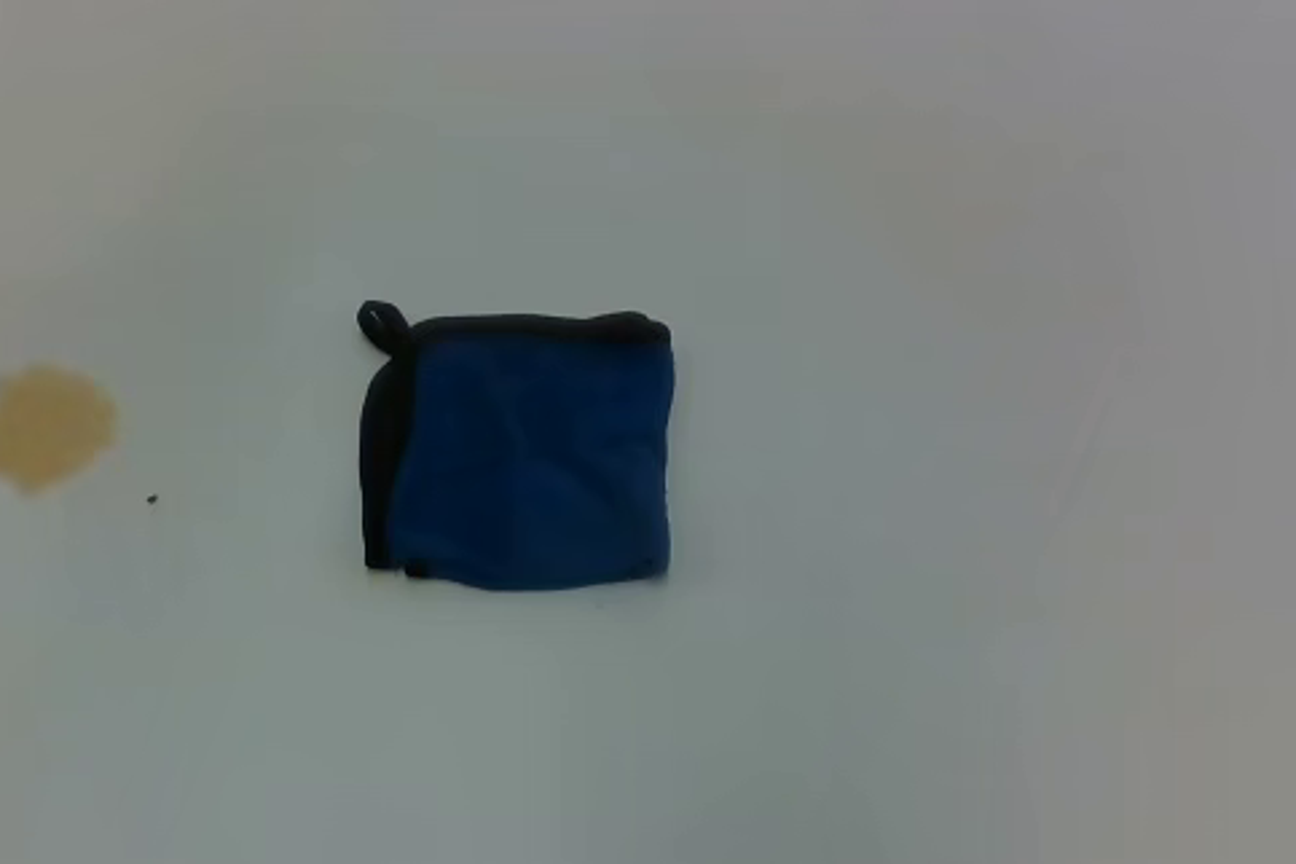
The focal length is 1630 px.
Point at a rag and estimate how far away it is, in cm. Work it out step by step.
Pixel: (524, 449)
Endpoints: (359, 443), (668, 452)
Apparent size = sqrt((668 - 359)**2 + (452 - 443)**2) = 309 px
Real size ~ 11.0 cm
Distance from the camera = focal length * real size / apparent size = 1630 * 11.0 / 309 = 58.0 cm
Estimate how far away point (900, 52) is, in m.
0.690
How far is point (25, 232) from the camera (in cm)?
65.9
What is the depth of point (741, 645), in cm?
54.6
